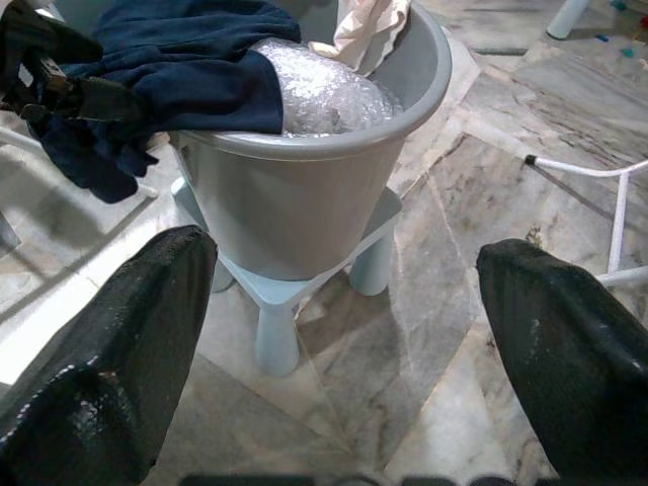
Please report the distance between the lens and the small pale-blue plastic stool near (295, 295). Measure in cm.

approximately 57.4 cm

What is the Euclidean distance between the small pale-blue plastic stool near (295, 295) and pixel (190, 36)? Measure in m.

approximately 0.347 m

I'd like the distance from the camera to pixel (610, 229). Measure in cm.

approximately 102.7 cm

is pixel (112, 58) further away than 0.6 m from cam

no

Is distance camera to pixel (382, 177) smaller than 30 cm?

no

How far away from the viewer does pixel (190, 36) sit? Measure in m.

approximately 0.339 m

